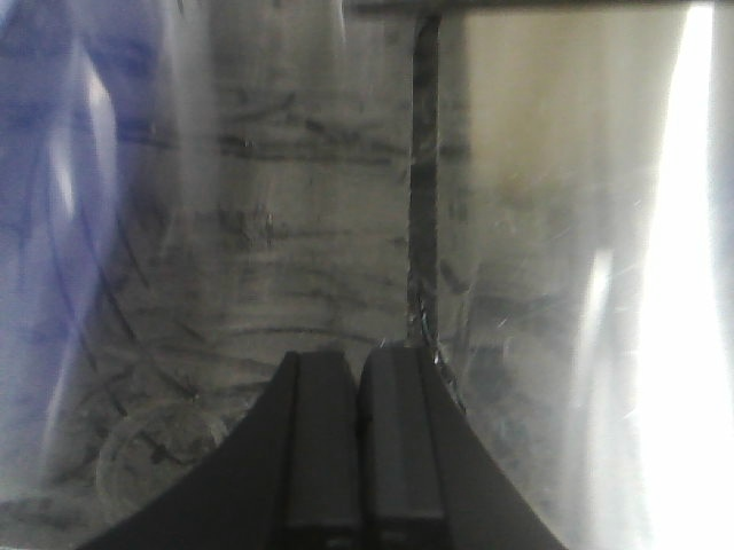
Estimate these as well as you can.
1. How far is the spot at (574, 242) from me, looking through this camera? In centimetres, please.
Around 32.3 cm.
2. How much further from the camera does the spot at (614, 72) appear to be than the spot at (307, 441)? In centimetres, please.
Around 29.9 cm.
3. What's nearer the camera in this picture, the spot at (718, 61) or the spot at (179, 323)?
The spot at (179, 323).
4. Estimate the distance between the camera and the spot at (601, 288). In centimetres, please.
Around 30.9 cm.
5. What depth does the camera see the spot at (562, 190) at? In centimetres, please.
Around 33.9 cm.
